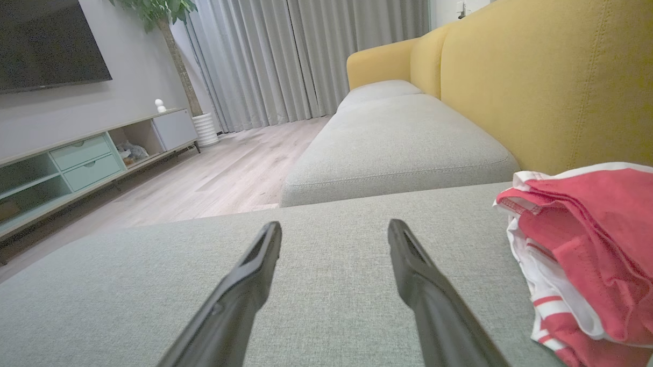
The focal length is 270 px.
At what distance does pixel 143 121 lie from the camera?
7.970 feet

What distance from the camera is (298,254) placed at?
0.947 feet

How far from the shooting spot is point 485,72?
789 millimetres

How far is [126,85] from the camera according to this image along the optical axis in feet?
8.513

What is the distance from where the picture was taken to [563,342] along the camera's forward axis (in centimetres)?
14.0

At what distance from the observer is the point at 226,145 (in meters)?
3.102

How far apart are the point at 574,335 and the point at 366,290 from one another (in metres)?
0.139

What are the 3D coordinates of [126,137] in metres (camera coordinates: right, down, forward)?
(-1.873, -0.426, 2.517)

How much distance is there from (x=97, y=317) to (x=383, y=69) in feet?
9.143

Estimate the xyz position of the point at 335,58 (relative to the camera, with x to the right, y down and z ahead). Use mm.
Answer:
(118, -1530, 3403)

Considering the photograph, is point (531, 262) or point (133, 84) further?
point (133, 84)

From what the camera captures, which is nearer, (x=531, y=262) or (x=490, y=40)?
(x=531, y=262)

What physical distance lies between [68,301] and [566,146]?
2.597 ft

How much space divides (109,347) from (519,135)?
30.47 inches

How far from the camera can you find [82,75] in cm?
212.5

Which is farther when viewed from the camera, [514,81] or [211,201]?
[211,201]

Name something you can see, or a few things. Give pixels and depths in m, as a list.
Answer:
- garment (600,261): 0.138 m
- TV console (78,159): 1.788 m

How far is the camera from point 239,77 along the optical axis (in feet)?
12.030
